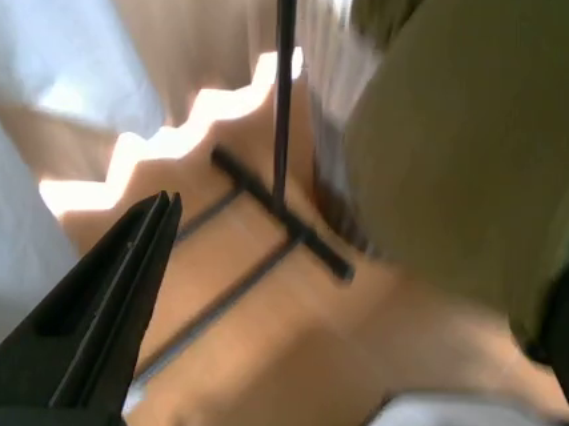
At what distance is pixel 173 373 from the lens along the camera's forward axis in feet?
2.21

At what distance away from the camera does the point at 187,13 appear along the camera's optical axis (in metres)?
0.67

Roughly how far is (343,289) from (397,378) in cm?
16.7

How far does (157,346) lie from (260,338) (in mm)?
161

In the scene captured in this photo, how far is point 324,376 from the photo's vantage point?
0.67m

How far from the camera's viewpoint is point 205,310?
71.9 centimetres

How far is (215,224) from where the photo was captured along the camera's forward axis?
0.79 m

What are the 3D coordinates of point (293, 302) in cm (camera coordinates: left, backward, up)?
(-1.6, -72.6, -15.0)

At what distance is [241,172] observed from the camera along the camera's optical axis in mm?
819

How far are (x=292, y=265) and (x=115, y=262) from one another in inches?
25.56

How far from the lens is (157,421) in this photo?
64.2 cm

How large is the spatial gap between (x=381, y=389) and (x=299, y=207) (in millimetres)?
341

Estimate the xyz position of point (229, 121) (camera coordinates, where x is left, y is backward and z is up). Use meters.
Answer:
(0.110, -0.887, 0.186)

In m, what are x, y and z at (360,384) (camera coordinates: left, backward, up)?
(-0.117, -0.662, -0.265)

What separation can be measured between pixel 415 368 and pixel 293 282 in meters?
0.24

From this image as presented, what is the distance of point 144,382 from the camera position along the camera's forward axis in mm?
661

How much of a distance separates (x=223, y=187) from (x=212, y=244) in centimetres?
11.7

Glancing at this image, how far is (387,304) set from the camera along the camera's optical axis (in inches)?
28.77
